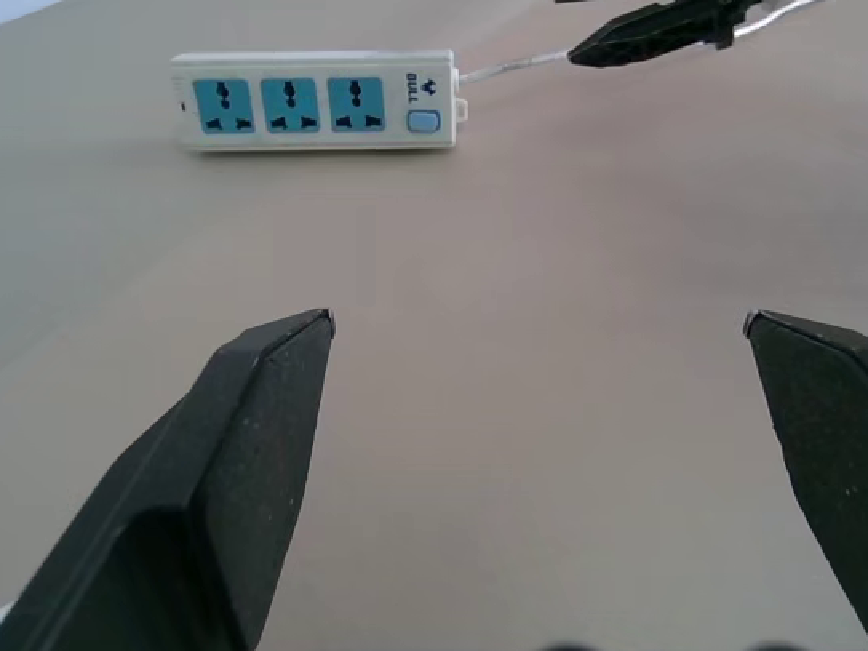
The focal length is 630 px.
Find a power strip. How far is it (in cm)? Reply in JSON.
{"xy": [251, 101], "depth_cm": 37.2}
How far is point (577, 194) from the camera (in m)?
0.37
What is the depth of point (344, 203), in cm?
36.6
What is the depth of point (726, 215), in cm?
36.2
